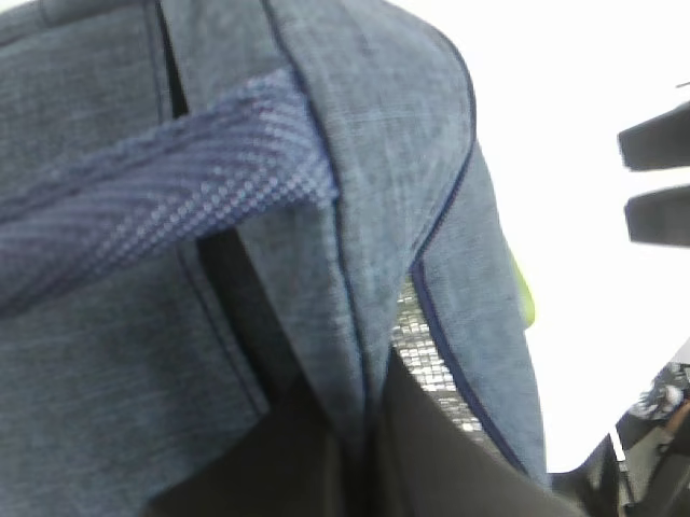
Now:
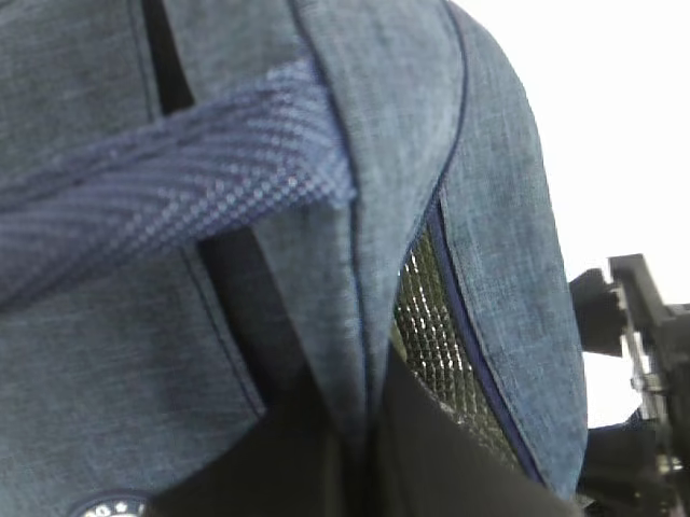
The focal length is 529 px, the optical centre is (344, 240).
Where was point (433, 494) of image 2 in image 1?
on the gripper
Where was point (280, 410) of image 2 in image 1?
on the gripper
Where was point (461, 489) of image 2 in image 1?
on the gripper
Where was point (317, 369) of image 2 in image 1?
on the gripper
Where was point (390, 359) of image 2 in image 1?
on the gripper
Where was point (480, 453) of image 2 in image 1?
on the gripper
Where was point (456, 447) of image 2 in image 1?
on the gripper
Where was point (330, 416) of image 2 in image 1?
on the gripper
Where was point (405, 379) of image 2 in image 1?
on the gripper
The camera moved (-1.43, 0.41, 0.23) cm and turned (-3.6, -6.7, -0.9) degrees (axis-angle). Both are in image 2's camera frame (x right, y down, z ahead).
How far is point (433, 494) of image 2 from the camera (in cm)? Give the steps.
In image 1: it moves with the camera, so can't triangulate
Depth ≈ 6.5 cm
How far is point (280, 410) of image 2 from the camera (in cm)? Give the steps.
In image 1: it moves with the camera, so can't triangulate
Depth ≈ 8.2 cm
